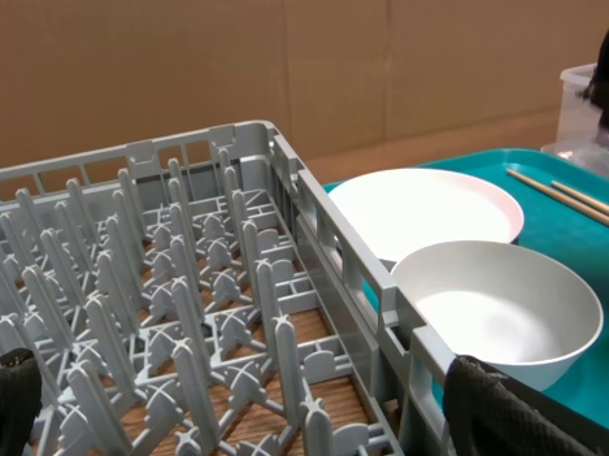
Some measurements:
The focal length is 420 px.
The white bowl near (509, 305), relative to the gripper: left side or right side?
[a] right
[b] left
Answer: [a]
how far forward along the tool axis is the white bowl near (509, 305) relative to the finger tips
[a] 17.7 centimeters
[b] 8.9 centimeters
Answer: [a]
left or right for the grey dish rack near (152, 286)
[a] left
[b] right
Answer: [a]
remaining gripper advance to the grey dish rack near (152, 286)?
[a] 116.7 centimeters
[b] 11.6 centimeters
[c] 25.0 centimeters
[d] 54.0 centimeters
Answer: [c]
